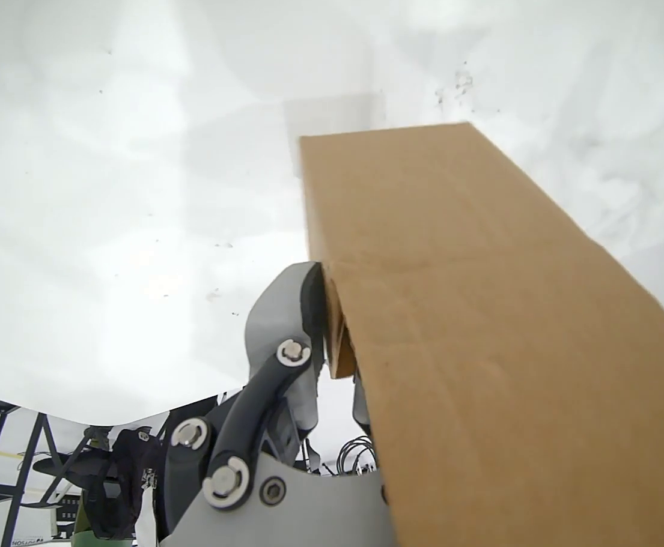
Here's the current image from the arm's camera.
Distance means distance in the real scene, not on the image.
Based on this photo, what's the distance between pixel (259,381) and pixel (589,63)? 10.6 inches.
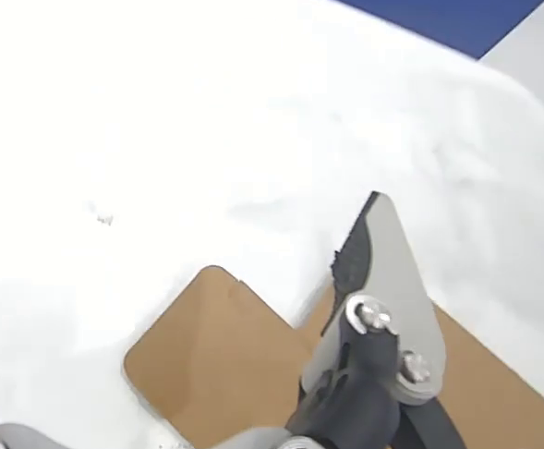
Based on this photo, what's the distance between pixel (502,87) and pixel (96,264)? 16.6 inches.
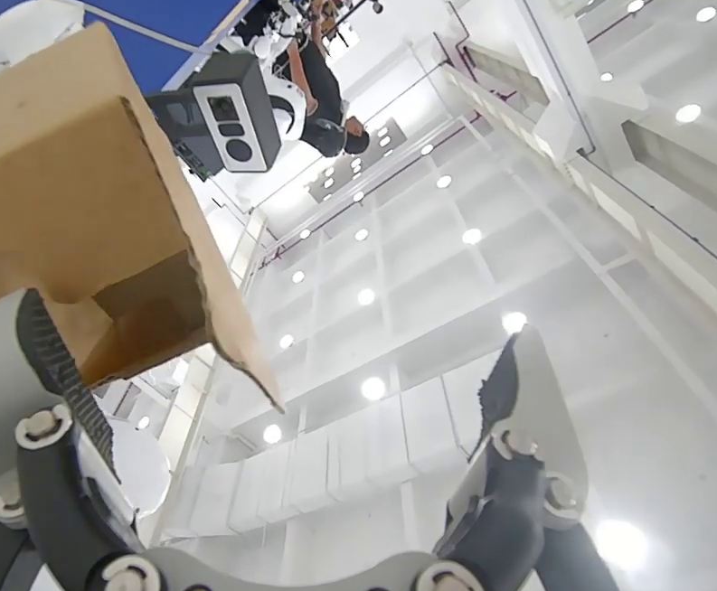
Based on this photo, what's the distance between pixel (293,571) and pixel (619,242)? 243.9 inches.
